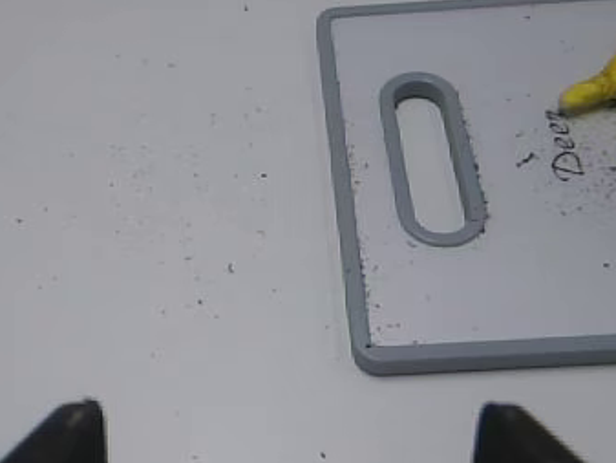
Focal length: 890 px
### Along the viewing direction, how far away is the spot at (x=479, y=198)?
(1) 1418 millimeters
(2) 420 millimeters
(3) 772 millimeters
2

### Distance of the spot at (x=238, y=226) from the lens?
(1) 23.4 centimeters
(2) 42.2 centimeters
2

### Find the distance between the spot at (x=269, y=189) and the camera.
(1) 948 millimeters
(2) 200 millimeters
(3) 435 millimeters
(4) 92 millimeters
3

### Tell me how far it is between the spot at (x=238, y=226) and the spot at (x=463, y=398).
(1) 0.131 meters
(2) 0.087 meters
1

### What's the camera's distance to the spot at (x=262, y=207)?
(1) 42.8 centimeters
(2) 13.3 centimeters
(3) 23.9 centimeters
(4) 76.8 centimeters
1

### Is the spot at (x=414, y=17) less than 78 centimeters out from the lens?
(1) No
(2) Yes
2

